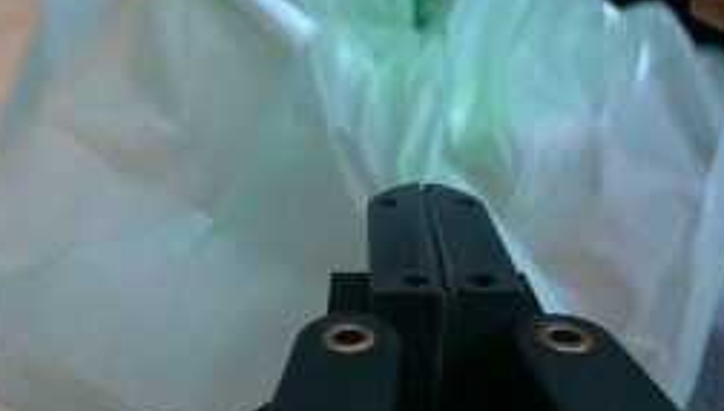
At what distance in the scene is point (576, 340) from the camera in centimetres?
7.4

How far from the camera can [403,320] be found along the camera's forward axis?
0.263ft

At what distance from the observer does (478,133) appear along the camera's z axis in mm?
137

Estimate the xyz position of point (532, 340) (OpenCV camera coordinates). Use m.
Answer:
(0.020, 0.016, 0.073)

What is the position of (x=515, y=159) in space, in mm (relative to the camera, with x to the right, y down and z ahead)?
(33, -10, 135)

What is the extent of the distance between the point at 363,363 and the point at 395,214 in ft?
0.12

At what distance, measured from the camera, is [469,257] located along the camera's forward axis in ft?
0.29

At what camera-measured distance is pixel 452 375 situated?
0.266 feet

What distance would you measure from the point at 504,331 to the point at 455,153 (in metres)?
0.06

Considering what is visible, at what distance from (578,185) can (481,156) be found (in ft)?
0.08

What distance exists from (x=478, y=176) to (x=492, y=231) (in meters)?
0.04

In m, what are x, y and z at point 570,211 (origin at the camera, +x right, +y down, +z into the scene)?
(0.047, 0.001, 0.139)

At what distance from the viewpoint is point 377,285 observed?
0.263 ft

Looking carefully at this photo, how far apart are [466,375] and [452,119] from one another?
0.232ft

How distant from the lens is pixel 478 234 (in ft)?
0.31

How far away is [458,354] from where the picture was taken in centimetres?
8.1

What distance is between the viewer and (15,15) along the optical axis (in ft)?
1.20
